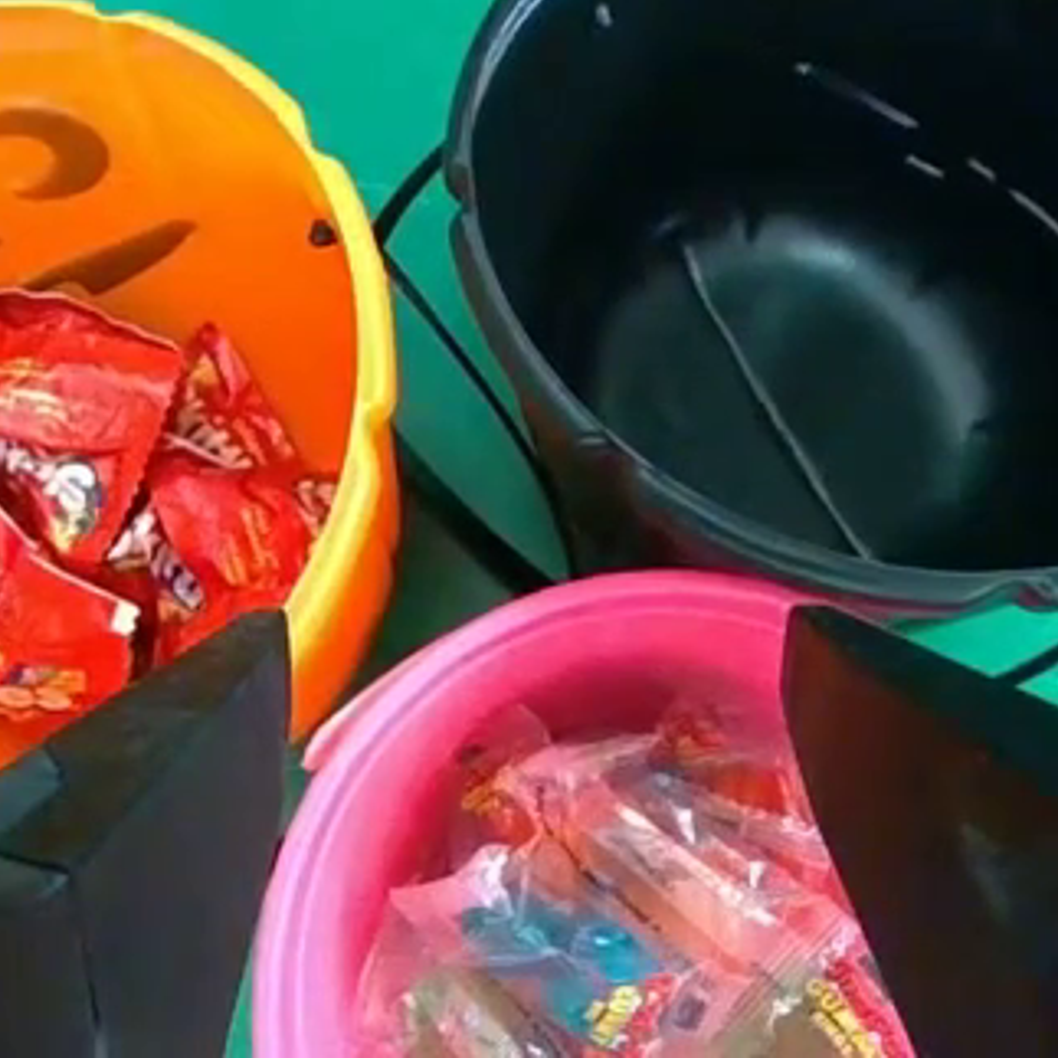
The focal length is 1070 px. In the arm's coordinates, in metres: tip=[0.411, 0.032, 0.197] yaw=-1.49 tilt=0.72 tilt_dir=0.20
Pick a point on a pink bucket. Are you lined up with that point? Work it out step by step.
Pink bucket: pixel (620, 643)
Spot straight below the gripper: (563, 758)
Gap right in the image ~ 0.013 m
Gap up in the image ~ 0.021 m
Image right, in the arm's axes = (cos(yaw), sin(yaw)) = (cos(-1.49), sin(-1.49)) = (0.081, -0.997)
Image up, in the arm's axes = (-sin(yaw), cos(yaw)) = (0.997, 0.081)
Move = gap right * image right + gap up * image up = 0.013 * (0.081, -0.997) + 0.021 * (0.997, 0.081) = (0.022, -0.011) m
New position = tip + move = (0.411, 0.032) + (0.022, -0.011) = (0.433, 0.021) m
Length of the move = sqrt(0.022**2 + (-0.011)**2) = 0.025 m
Lined up (within 0.02 m)? 0.025 >= 0.02, so no
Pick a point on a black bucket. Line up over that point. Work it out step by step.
Black bucket: pixel (948, 224)
Spot straight below the gripper: (563, 758)
Gap right in the image ~ 0.117 m
Gap up in the image ~ 0.155 m
Image right, in the arm's axes = (cos(yaw), sin(yaw)) = (cos(-1.49), sin(-1.49)) = (0.081, -0.997)
Image up, in the arm's axes = (-sin(yaw), cos(yaw)) = (0.997, 0.081)
Move = gap right * image right + gap up * image up = 0.117 * (0.081, -0.997) + 0.155 * (0.997, 0.081) = (0.164, -0.104) m
New position = tip + move = (0.411, 0.032) + (0.164, -0.104) = (0.575, -0.072) m
Length of the move = sqrt(0.164**2 + (-0.104)**2) = 0.194 m
Already lined up (within 0.02 m)? 0.194 >= 0.02, so no
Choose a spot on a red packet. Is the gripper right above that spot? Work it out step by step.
Red packet: pixel (18, 630)
Spot straight below the gripper: (563, 758)
Gap right in the image ~ -0.134 m
Gap up in the image ~ 0.034 m
Image right, in the arm's axes = (cos(yaw), sin(yaw)) = (cos(-1.49), sin(-1.49)) = (0.081, -0.997)
Image up, in the arm's axes = (-sin(yaw), cos(yaw)) = (0.997, 0.081)
Move = gap right * image right + gap up * image up = -0.134 * (0.081, -0.997) + 0.034 * (0.997, 0.081) = (0.023, 0.136) m
New position = tip + move = (0.411, 0.032) + (0.023, 0.136) = (0.434, 0.168) m
Length of the move = sqrt(0.023**2 + 0.136**2) = 0.138 m
Lined up (within 0.02 m)? 0.138 >= 0.02, so no
